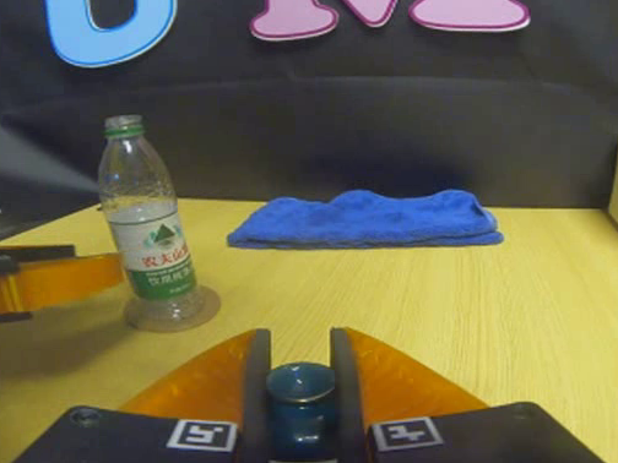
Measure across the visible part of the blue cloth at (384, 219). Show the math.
True size ≈ 34.9 cm
Edge pixels: (248, 219), (493, 219)
Size in pixels = 493 - 248 = 245 px
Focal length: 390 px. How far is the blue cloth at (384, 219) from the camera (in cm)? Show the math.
Distance from the camera = focal length * true size / size in pixels = 390 * 34.9 / 245 = 55.6 cm
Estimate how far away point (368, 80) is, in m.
0.533
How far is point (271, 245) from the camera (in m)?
0.523
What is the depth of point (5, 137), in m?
0.797
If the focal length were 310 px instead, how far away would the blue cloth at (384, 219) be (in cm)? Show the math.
Distance from the camera = focal length * true size / size in pixels = 310 * 34.9 / 245 = 44.2 cm
